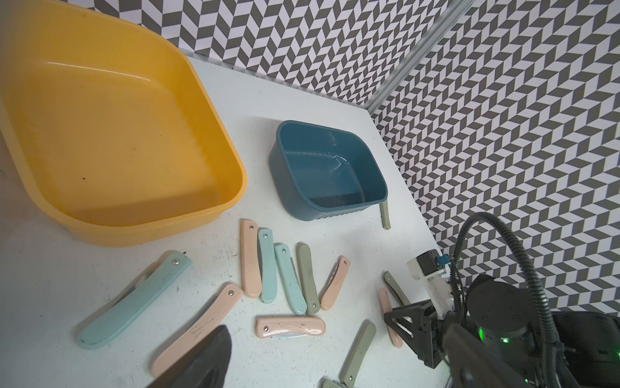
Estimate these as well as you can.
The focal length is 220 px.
From this vantage point, how far off is the yellow box seen at [234, 188]? Reply in plain English.
Roughly 0.277 metres.

From this vantage point, how far off is the spot at pixel [133, 176]? Reply in plain English.
Roughly 0.252 metres.

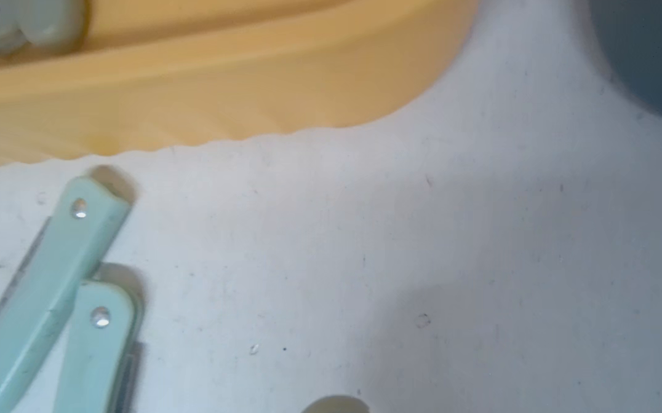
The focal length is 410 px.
From this vantage point, how far off is the spot at pixel [539, 257]? Reply in plain English.
Roughly 0.127 metres.

From this vantage point, how far off is the spot at pixel [399, 19]? Reply in plain English.
Roughly 0.079 metres.

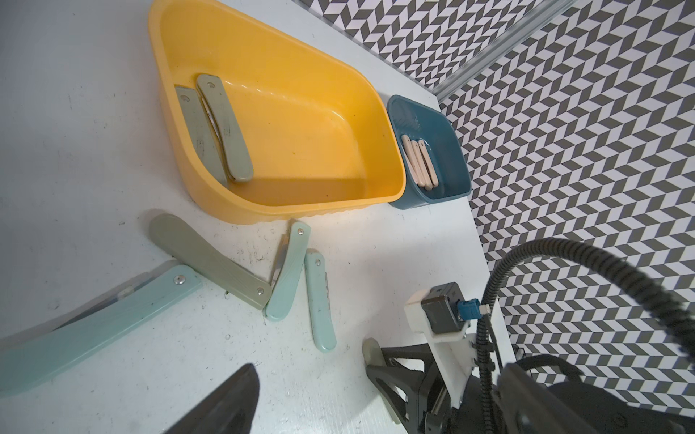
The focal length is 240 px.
From this vantage point, how far off is the grey-green knife seen at [210, 259]? Reply in plain English.
Roughly 0.201 metres.

From this vantage point, how far off is the spot at pixel [346, 242]? Reply in plain English.
Roughly 0.321 metres.

